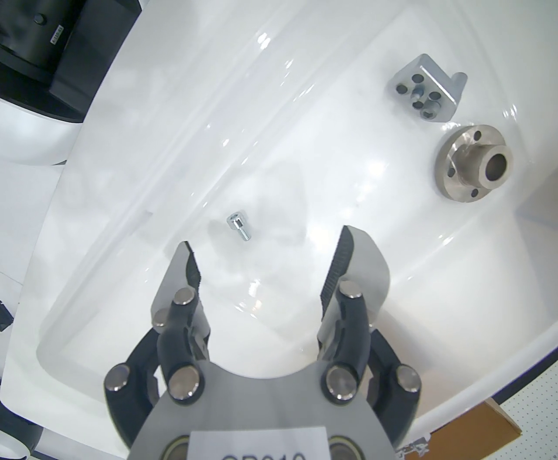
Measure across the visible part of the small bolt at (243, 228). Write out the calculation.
Actual size ≈ 2.4 cm
Endpoints: (232, 214), (251, 237)
Apparent size = sqrt((251 - 232)^2 + (237 - 214)^2) = 30 px
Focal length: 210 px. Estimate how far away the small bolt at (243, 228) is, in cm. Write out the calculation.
Depth = focal length * actual size / apparent size = 210 * 2.4 / 30 = 16.8 cm
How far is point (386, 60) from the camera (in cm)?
12.5
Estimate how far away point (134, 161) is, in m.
0.140
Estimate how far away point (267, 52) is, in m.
0.121
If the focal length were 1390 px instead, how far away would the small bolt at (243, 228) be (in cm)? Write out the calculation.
Depth = focal length * actual size / apparent size = 1390 * 2.4 / 30 = 111.2 cm
